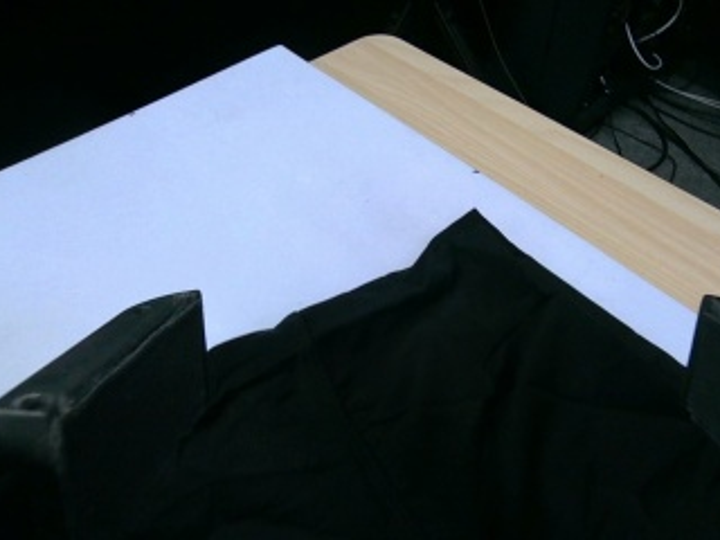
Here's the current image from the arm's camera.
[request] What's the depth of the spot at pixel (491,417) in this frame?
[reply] 0.188 m
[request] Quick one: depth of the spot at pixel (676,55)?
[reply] 1.294 m
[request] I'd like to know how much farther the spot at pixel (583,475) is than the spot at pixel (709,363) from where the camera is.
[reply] 0.094 m
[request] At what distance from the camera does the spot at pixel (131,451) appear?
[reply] 0.067 m
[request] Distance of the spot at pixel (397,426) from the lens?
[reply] 0.191 m
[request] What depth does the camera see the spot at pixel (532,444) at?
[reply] 0.180 m
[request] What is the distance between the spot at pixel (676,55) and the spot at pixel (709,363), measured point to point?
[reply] 1.592 m
